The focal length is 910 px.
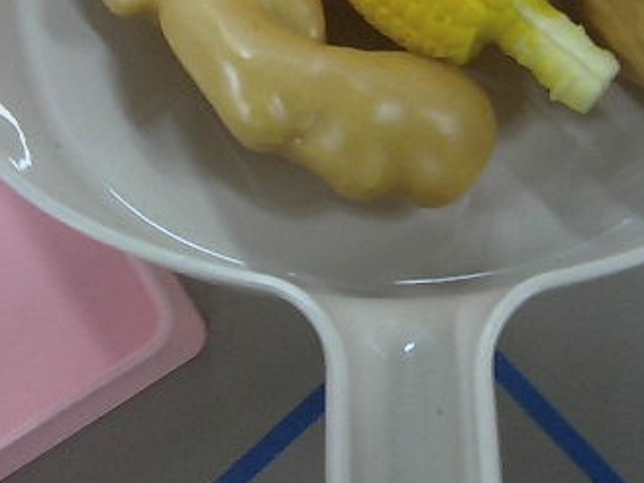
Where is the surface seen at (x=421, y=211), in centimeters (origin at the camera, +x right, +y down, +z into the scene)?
(2.2, -0.7, 20.3)

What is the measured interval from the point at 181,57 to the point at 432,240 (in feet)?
0.221

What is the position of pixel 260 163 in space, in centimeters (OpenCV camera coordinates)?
(-1.4, -1.7, 20.6)

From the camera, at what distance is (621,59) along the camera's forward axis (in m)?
0.193

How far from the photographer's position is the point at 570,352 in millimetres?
391

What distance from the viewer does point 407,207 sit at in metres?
0.203

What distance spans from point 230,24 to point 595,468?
274 millimetres

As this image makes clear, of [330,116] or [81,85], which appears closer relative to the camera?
[330,116]

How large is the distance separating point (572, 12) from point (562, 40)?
0.045 feet

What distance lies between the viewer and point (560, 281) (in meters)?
0.162

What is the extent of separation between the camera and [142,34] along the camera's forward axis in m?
0.211

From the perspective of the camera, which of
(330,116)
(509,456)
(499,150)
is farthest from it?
(509,456)

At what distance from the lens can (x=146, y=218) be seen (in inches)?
7.87

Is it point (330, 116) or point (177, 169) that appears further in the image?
point (177, 169)

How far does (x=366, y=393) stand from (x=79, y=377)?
27.8 cm

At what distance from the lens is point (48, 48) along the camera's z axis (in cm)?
20.8

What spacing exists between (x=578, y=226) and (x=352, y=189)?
0.170 feet

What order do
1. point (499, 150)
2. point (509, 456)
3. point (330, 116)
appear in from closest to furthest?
1. point (330, 116)
2. point (499, 150)
3. point (509, 456)

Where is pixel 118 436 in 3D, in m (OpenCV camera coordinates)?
(-0.088, 0.085, 0.402)

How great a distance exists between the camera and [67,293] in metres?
0.409

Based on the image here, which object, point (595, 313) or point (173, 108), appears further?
point (595, 313)

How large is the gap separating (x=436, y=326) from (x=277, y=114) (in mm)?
58

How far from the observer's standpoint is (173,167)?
206mm
